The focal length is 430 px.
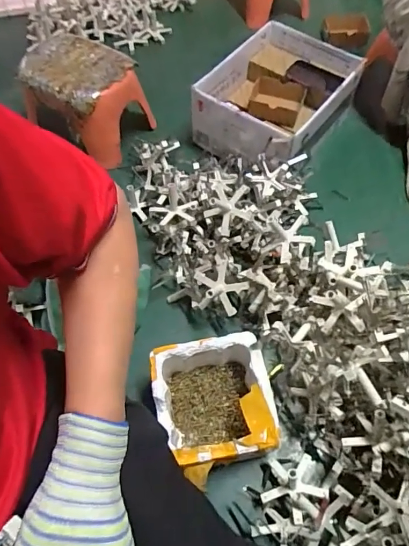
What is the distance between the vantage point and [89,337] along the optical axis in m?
0.364

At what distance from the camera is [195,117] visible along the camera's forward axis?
1.105m

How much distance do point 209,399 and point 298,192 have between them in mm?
521

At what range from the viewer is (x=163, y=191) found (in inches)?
40.42

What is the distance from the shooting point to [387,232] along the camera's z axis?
1002 millimetres

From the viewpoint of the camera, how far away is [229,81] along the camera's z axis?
1.130 m

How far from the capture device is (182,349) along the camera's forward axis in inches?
29.50

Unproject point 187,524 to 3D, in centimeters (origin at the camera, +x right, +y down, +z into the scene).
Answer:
(-1.5, 21.6, 36.6)

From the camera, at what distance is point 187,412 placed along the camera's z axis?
0.801 m

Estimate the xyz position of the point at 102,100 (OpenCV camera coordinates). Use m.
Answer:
(-0.250, -0.420, 1.042)

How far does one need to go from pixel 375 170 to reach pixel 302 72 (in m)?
0.325

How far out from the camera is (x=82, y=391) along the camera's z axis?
34.6cm

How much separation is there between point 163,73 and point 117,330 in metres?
1.129

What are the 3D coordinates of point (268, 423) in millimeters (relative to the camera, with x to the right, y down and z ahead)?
(102, 240, 681)

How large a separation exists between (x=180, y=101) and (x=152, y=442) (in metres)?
1.069

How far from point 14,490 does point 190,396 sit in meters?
0.450

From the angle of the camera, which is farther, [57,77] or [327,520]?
[57,77]

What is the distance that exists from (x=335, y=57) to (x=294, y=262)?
618 millimetres

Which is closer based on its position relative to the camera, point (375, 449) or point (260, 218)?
point (375, 449)

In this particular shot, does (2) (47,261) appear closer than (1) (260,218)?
Yes

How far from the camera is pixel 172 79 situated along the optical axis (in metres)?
1.276

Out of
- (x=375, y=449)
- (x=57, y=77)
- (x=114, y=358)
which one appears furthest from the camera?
(x=57, y=77)

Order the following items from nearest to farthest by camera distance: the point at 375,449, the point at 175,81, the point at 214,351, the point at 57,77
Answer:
the point at 375,449, the point at 214,351, the point at 57,77, the point at 175,81
